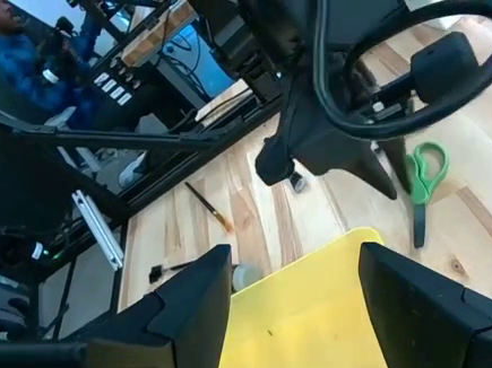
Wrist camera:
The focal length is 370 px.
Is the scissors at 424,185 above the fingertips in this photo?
yes

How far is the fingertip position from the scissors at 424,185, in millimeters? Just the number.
298

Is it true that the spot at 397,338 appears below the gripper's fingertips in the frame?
yes

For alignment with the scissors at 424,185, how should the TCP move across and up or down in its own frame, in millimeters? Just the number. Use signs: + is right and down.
[145, 60]

